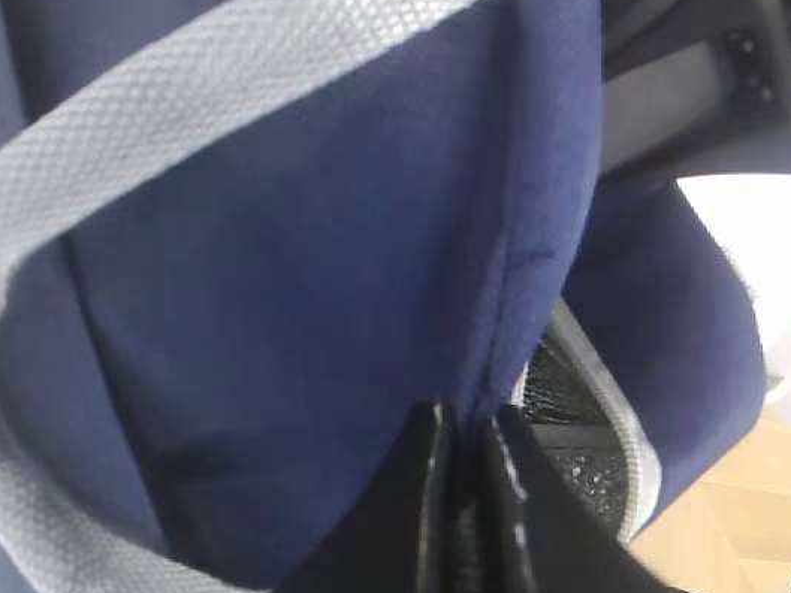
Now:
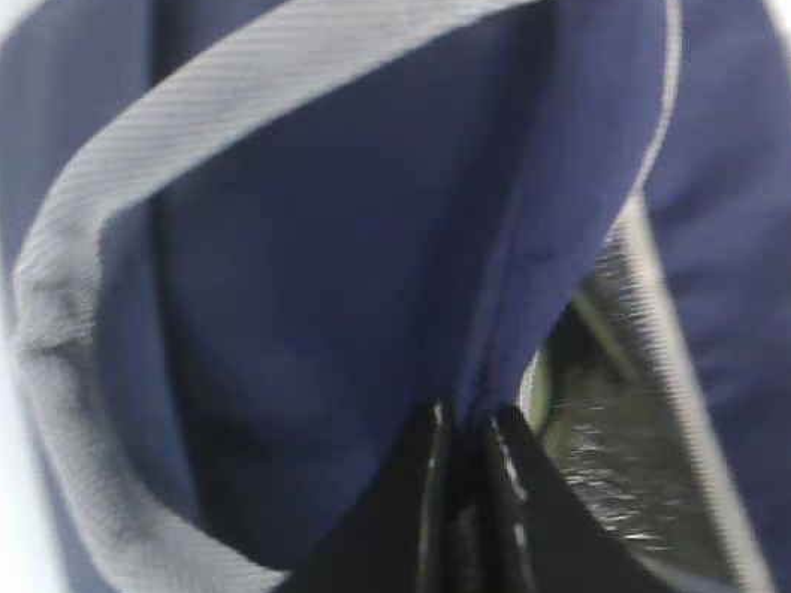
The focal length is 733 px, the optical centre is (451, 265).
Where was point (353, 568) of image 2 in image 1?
on the gripper
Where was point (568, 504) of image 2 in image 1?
on the gripper
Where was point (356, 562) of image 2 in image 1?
on the gripper
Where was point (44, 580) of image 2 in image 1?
out of view
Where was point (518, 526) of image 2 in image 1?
on the gripper
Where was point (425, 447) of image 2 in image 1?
on the gripper
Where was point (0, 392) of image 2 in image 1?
out of view
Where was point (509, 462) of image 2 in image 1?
on the gripper
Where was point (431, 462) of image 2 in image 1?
on the gripper
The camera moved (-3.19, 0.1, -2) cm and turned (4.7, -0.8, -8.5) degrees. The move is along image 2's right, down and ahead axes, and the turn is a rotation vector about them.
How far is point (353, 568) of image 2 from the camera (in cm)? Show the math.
Match in image 1: it moves with the camera, so can't triangulate
Estimated depth ≈ 7.3 cm
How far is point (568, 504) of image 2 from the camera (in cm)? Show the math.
Match in image 1: it moves with the camera, so can't triangulate
Estimated depth ≈ 8.6 cm
